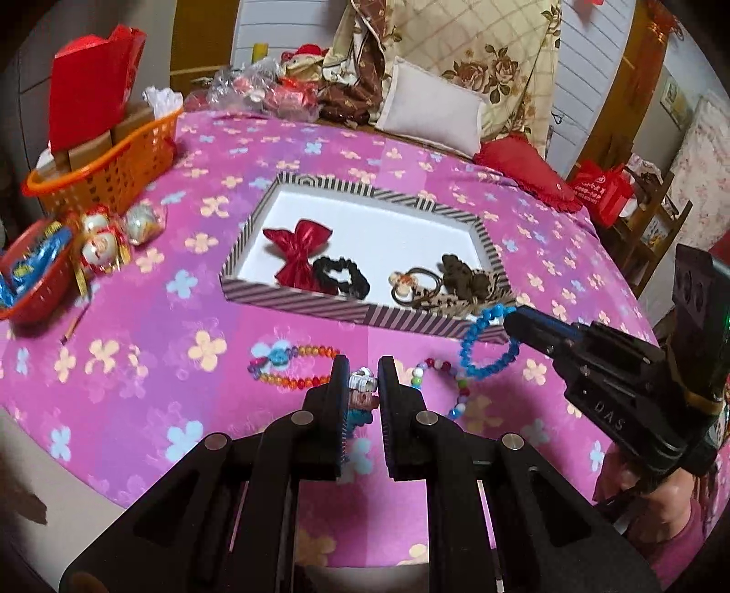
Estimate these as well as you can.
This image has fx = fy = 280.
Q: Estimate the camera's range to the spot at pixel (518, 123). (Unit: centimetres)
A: I'd estimate 89.0cm.
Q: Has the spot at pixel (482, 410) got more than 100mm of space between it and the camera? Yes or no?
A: Yes
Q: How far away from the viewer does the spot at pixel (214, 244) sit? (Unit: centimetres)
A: Maybe 31.5cm.
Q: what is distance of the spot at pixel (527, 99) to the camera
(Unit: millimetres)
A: 791mm, roughly.
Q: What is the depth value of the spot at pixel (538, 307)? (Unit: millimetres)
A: That's 378mm.
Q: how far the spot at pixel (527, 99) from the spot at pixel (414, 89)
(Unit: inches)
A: approx 19.3in
